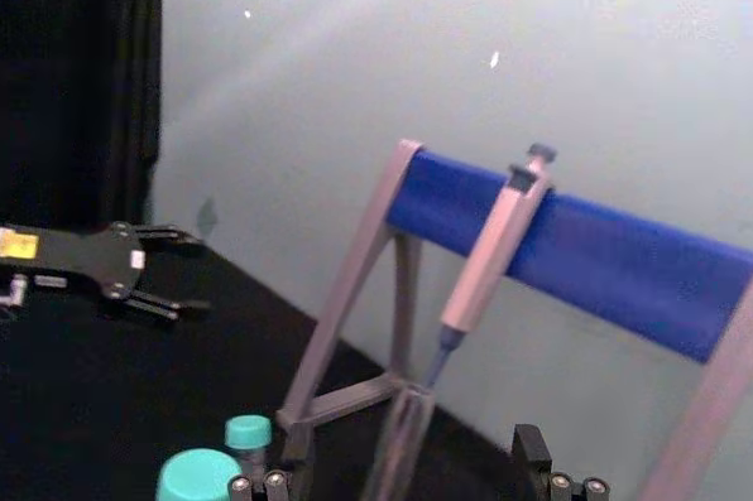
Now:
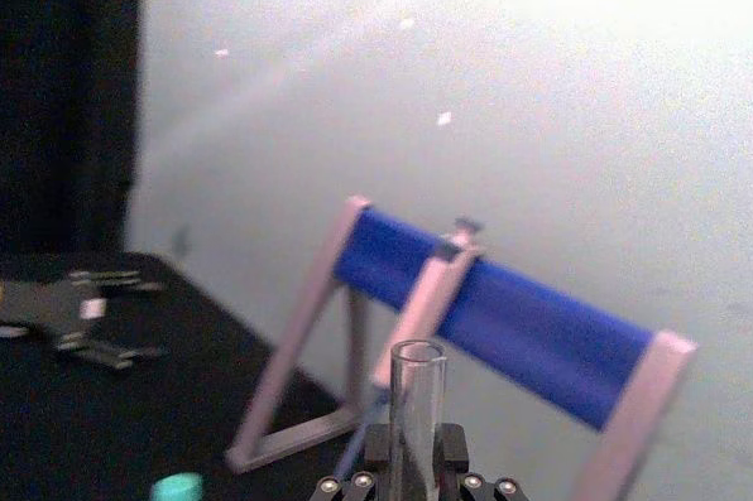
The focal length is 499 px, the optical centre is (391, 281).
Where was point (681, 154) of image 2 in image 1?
out of view
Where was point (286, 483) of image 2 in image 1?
[338, 446]
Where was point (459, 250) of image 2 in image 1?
[533, 178]
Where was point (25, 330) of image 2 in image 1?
[65, 280]
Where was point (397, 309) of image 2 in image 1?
[463, 252]
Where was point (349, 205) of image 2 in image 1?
[401, 148]
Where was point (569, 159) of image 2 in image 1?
[637, 91]
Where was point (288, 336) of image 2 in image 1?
[339, 289]
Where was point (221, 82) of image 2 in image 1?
[247, 46]
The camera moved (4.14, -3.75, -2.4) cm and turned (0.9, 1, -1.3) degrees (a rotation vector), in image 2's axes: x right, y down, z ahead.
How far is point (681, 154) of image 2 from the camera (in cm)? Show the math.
Same point in image 1: out of view, so can't triangulate
Depth by eye: about 37.3 cm
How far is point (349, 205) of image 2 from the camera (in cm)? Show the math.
Same point in image 1: (401, 148)
Lens distortion: small
With the camera's turn undone = (401, 148) rotated by (-0.9, -1, 1.3) degrees = (395, 157)
Disparity in y = 157 - 205 = -48 px
Pixels from centre = 157 - 281 = -124 px
Depth = (focal length * move down - pixels from centre * move ahead) / disparity = (499 * (-3.75) - (-124) * (-2.4)) / (-48) = (-1871.25 - 297.6) / (-48) = -2168.85 / (-48) = 45.2 cm
